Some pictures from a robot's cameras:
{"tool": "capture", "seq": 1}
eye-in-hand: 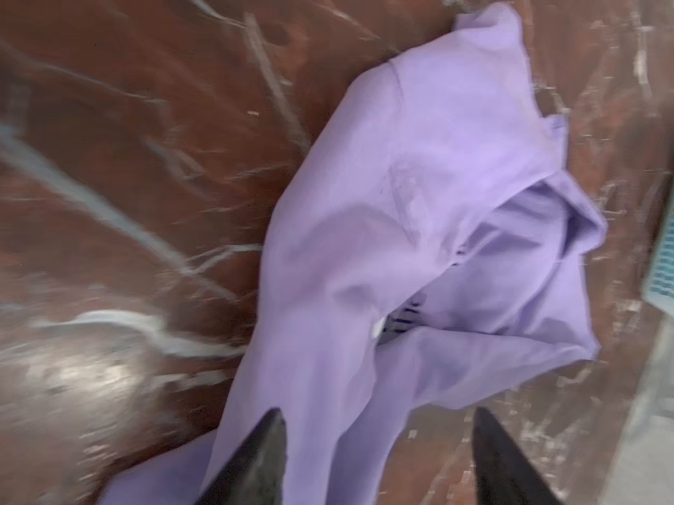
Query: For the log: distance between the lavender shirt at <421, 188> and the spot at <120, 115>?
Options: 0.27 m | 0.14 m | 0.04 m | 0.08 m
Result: 0.14 m
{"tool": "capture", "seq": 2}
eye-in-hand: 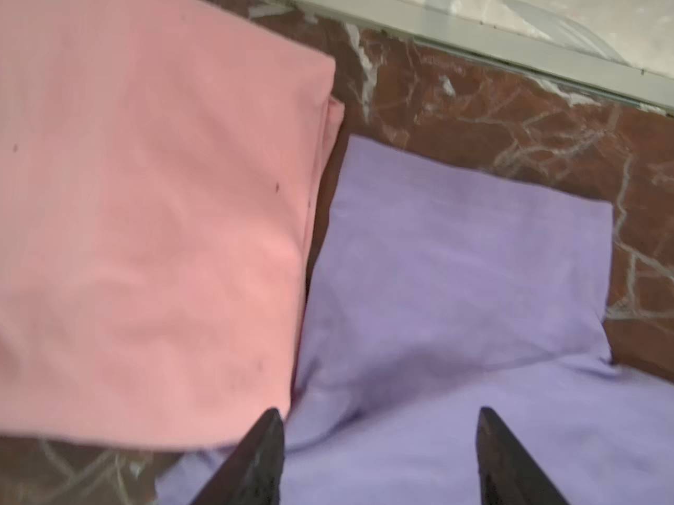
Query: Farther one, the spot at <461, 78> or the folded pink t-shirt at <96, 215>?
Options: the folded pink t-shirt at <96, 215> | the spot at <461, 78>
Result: the spot at <461, 78>
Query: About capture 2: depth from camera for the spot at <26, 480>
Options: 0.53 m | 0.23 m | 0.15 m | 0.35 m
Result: 0.23 m
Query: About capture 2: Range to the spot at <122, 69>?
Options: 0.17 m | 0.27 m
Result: 0.17 m
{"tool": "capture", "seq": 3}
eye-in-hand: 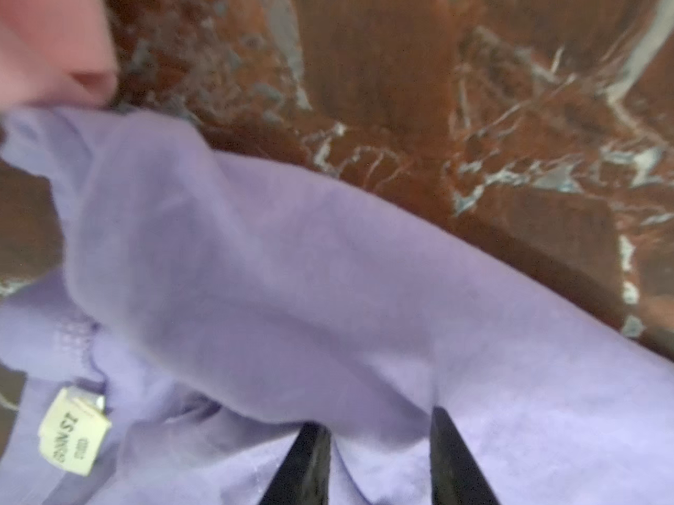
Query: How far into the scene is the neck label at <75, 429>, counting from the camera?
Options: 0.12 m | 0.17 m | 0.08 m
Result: 0.12 m
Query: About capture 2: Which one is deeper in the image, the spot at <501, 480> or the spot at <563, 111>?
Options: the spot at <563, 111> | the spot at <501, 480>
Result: the spot at <563, 111>
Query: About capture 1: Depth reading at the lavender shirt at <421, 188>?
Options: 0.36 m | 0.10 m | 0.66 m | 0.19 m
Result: 0.19 m
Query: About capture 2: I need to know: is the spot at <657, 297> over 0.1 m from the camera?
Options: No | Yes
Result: Yes
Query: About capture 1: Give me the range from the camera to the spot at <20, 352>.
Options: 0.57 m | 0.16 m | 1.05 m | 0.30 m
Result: 0.16 m
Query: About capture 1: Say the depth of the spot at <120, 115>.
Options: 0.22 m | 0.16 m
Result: 0.16 m
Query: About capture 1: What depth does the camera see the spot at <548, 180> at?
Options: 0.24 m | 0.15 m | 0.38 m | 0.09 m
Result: 0.24 m
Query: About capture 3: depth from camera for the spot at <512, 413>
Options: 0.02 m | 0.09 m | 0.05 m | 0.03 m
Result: 0.09 m
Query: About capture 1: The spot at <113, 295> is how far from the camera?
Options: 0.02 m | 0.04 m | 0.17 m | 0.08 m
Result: 0.17 m
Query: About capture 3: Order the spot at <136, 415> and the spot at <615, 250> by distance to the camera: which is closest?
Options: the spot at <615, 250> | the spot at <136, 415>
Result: the spot at <615, 250>
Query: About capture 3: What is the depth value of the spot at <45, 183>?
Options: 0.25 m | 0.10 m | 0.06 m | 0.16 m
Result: 0.10 m
